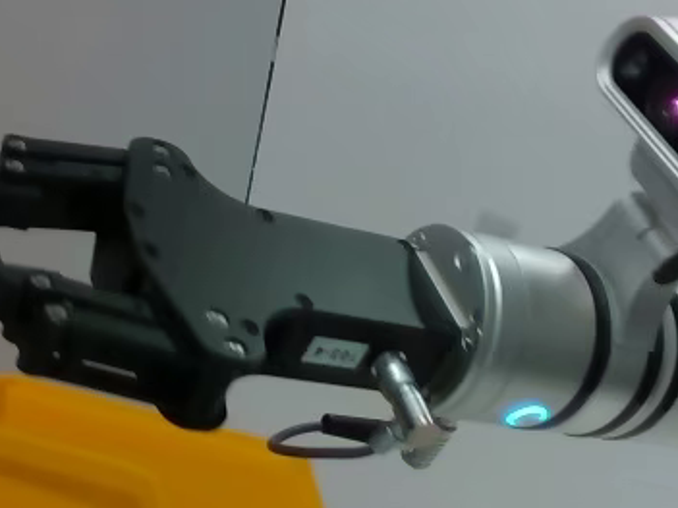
greater camera distance (point (259, 464), point (118, 466)) ... Point (259, 464)
camera depth of point (559, 180) ... 84 cm
point (43, 99) distance from viewpoint ... 66 cm
point (555, 134) z-depth ... 84 cm
real distance point (16, 60) to point (555, 134) ... 38 cm
distance camera to point (429, 118) ... 87 cm
point (16, 60) z distance from camera ... 64 cm
